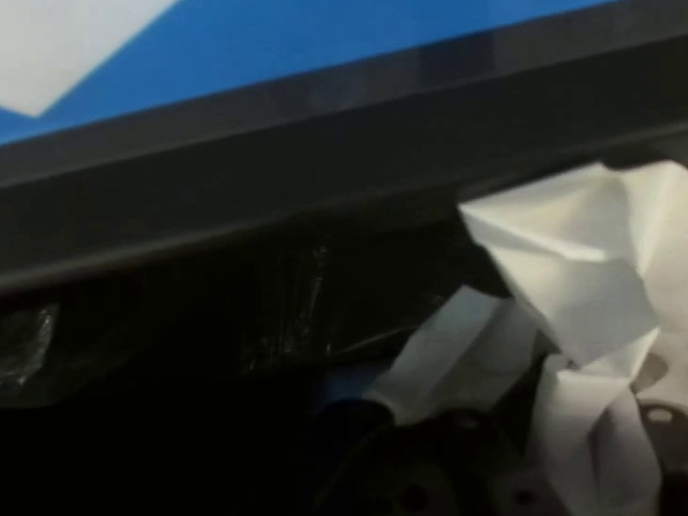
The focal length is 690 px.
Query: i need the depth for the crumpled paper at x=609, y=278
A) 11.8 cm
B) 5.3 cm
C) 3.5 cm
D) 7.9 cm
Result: A
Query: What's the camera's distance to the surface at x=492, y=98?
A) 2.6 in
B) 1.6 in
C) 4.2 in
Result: C
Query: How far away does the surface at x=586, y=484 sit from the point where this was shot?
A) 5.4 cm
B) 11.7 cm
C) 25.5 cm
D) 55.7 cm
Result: B
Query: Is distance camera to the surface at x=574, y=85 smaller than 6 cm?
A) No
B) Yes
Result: A
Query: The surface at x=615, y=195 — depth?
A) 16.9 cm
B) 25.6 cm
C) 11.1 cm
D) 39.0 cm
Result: C
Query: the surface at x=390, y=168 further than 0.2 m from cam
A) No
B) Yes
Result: A
